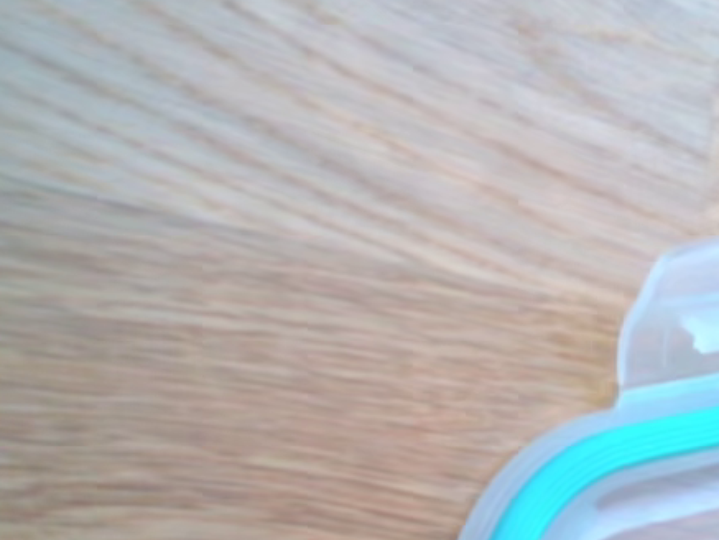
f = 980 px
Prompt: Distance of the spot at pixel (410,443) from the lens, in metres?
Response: 0.15 m from the camera.

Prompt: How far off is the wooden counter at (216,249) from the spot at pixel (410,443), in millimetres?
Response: My estimate is 42 mm.

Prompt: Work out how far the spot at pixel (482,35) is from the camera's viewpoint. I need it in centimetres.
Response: I'd estimate 17 cm.

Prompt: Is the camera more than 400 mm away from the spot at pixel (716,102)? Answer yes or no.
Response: no

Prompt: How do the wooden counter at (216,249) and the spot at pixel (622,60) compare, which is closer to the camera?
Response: The wooden counter at (216,249) is the nearer one.

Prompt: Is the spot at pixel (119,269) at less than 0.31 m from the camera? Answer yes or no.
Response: yes

